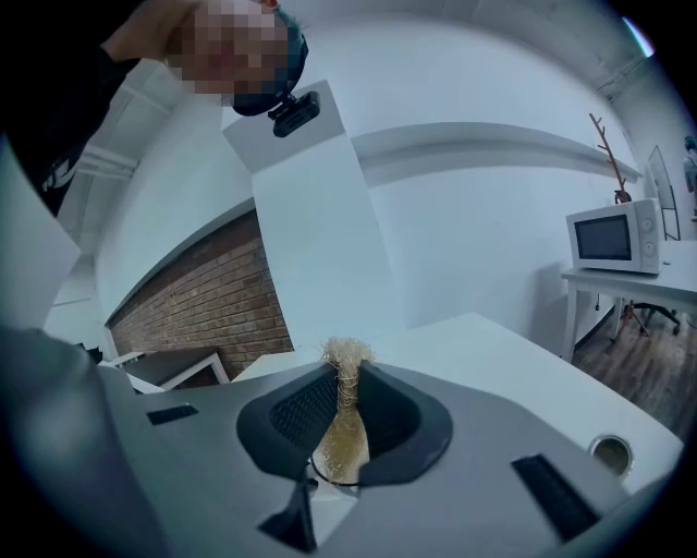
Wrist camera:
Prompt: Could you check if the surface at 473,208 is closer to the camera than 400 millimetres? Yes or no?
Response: No

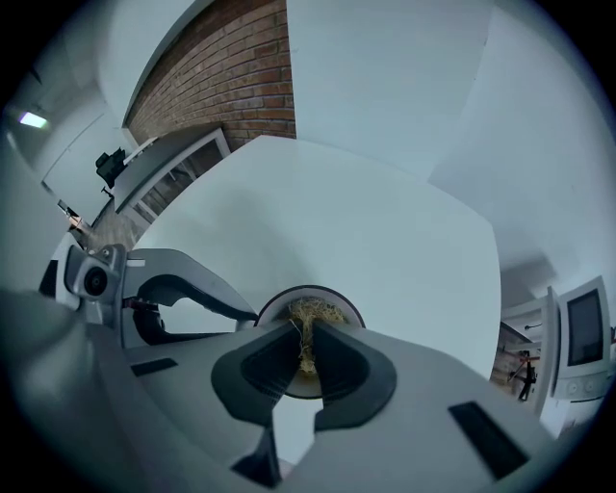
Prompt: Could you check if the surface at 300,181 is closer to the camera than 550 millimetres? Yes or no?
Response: Yes

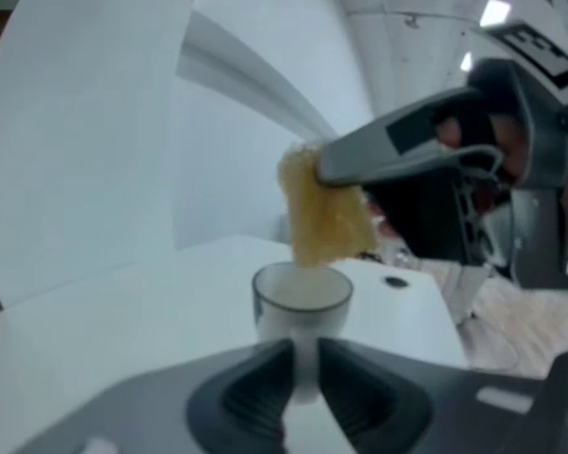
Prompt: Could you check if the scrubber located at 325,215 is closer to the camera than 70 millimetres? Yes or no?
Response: No

